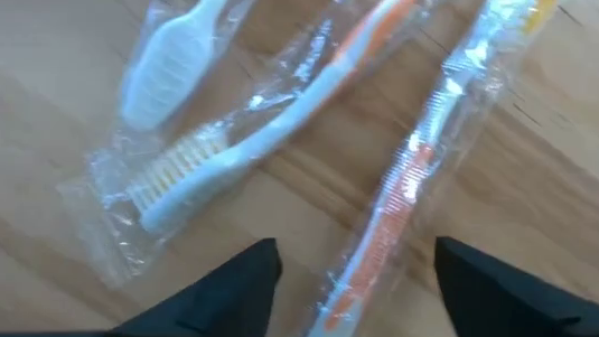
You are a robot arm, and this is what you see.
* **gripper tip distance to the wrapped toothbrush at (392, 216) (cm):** 2
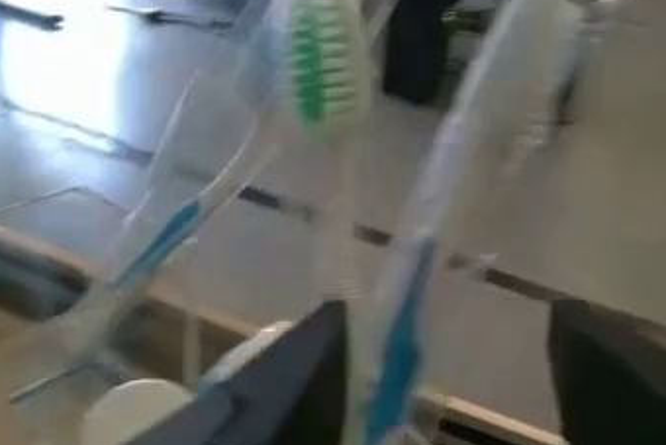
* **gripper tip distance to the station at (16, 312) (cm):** 24
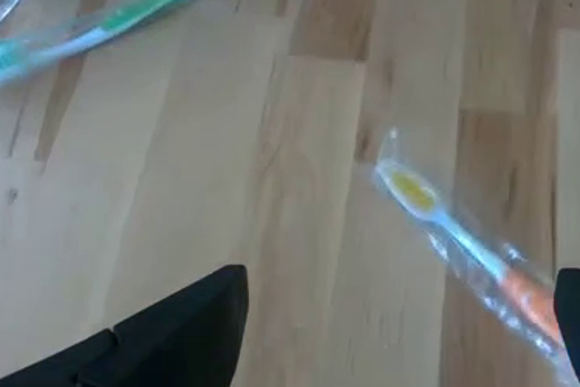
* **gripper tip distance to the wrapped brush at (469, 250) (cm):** 10
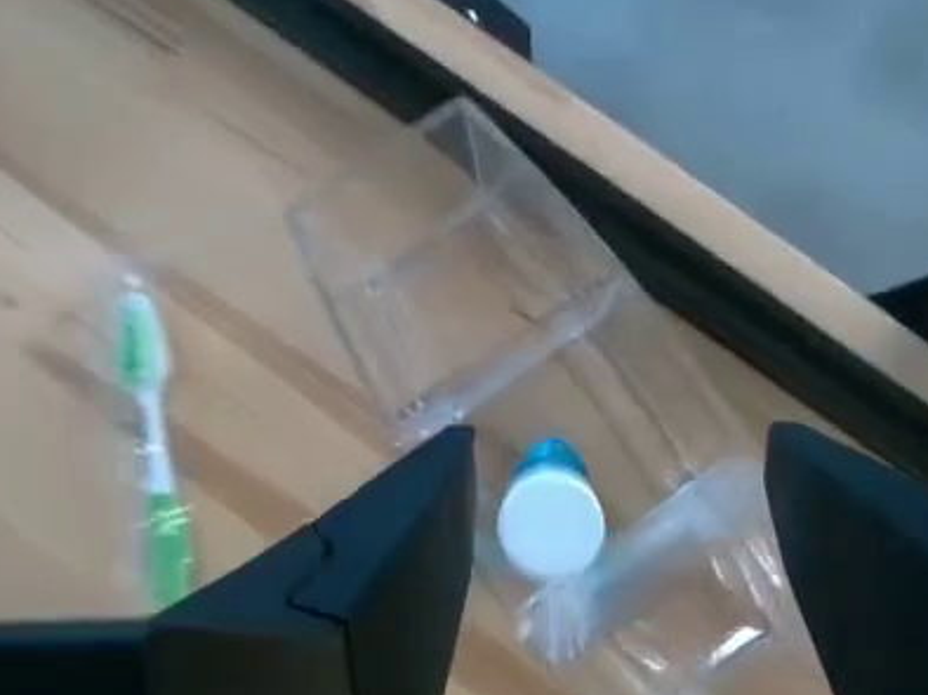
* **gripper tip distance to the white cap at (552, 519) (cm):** 6
